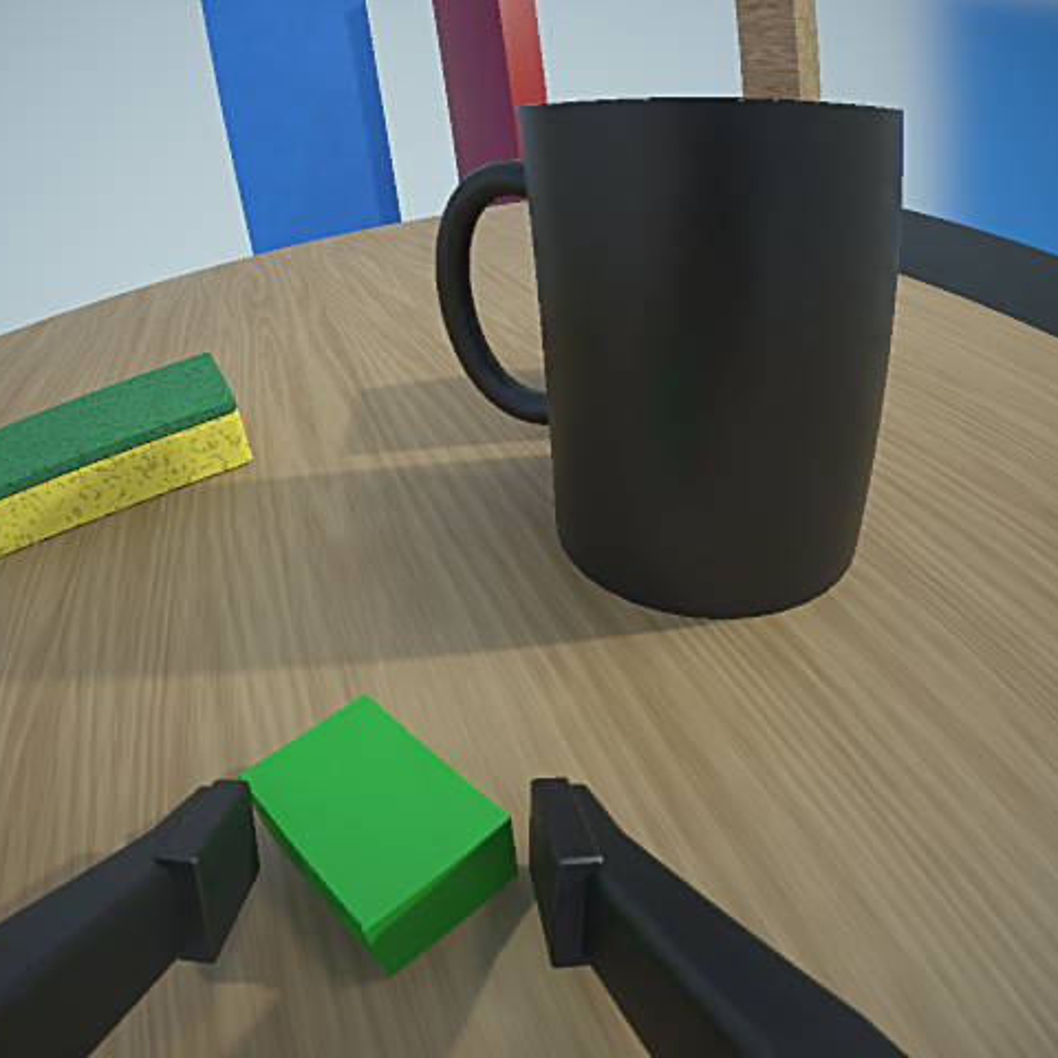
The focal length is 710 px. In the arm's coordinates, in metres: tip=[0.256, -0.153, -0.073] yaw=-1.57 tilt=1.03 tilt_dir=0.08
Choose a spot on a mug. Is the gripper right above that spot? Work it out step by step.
Mug: pixel (699, 336)
Going straight down, the gripper lands at: (405, 867)
Error right in the picture ≈ 0.064 m
Error up in the picture ≈ 0.056 m
Picture right, in the arm's axes = (cos(yaw), sin(yaw)) = (cos(-1.57), sin(-1.57)) = (0.001, -1.000)
Picture up, in the arm's axes = (-sin(yaw), cos(yaw)) = (1.000, 0.001)
Move = error right × picture right + error up × picture up = 0.064 × (0.001, -1.000) + 0.056 × (1.000, 0.001) = (0.056, -0.064) m
Target = tip + move = (0.256, -0.153) + (0.056, -0.064) = (0.312, -0.217) m
Length of the move = √(0.056² + (-0.064)²) = 0.085 m
Lined up (within 0.02 m)? 0.085 ≥ 0.02, so no
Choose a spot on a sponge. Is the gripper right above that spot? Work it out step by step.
Sponge: pixel (102, 455)
Going straight down, the gripper lands at: (405, 867)
Error right in the picture ≈ -0.108 m
Error up in the picture ≈ 0.142 m
Picture right, in the arm's axes = (cos(yaw), sin(yaw)) = (cos(-1.57), sin(-1.57)) = (0.001, -1.000)
Picture up, in the arm's axes = (-sin(yaw), cos(yaw)) = (1.000, 0.001)
Move = error right × picture right + error up × picture up = -0.108 × (0.001, -1.000) + 0.142 × (1.000, 0.001) = (0.142, 0.108) m
Target = tip + move = (0.256, -0.153) + (0.142, 0.108) = (0.398, -0.045) m
Length of the move = √(0.142² + 0.108²) = 0.178 m
Lined up (within 0.02 m)? 0.178 ≥ 0.02, so no
